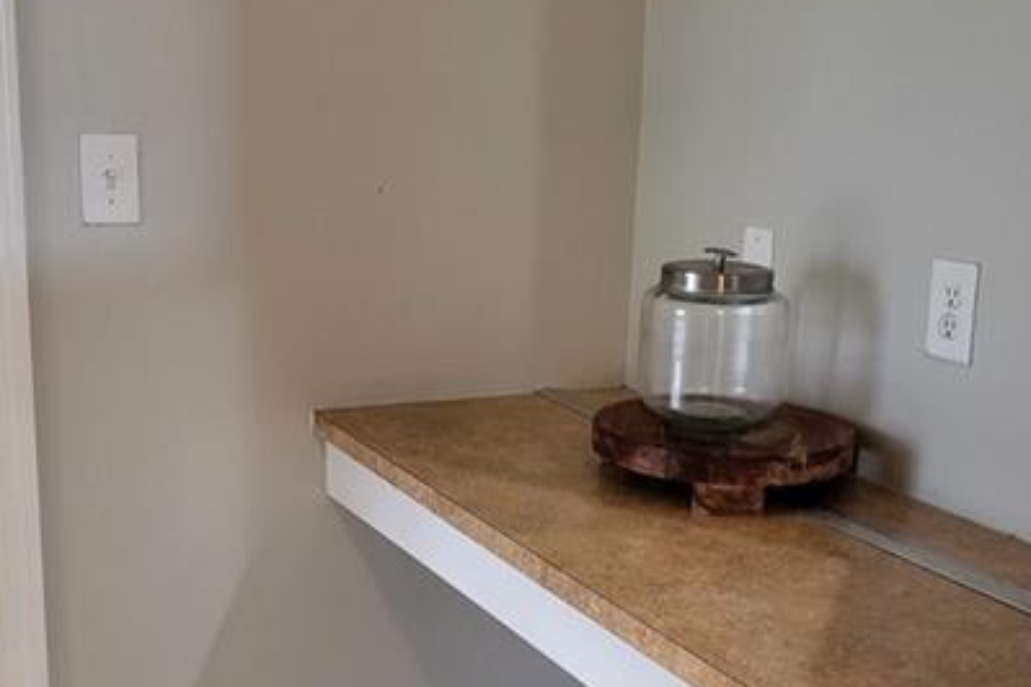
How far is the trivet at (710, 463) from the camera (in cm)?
197.8
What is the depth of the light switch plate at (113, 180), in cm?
203.1
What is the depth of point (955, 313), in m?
1.814
